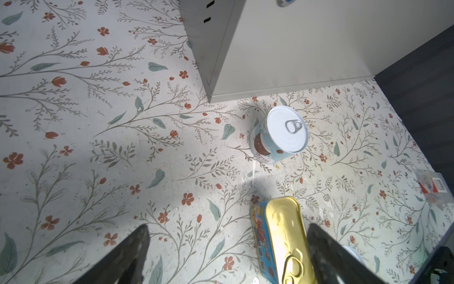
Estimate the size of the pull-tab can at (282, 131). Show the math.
Real size ≈ 9.6 cm
Endpoints: (250, 147), (304, 121)
Apparent size = √((304 - 250)² + (147 - 121)²) = 60 px
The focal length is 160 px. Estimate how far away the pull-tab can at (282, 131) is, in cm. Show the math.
Distance = focal length × real size / apparent size = 160 × 9.6 / 60 = 25.6 cm
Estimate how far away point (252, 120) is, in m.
0.305
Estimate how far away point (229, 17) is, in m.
0.173
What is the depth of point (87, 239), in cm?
17.6
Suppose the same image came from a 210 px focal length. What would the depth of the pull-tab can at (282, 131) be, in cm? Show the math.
Distance = focal length × real size / apparent size = 210 × 9.6 / 60 = 33.6 cm
